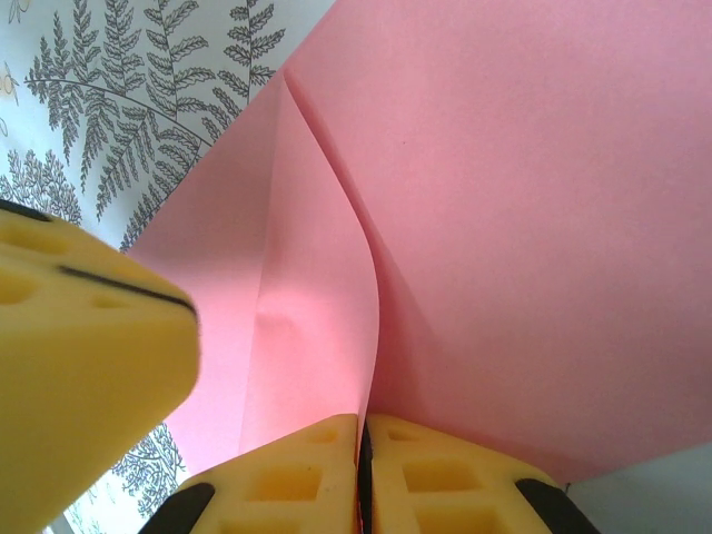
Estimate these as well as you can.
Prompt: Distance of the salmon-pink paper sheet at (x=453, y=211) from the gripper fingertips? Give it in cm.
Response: 5.1 centimeters.

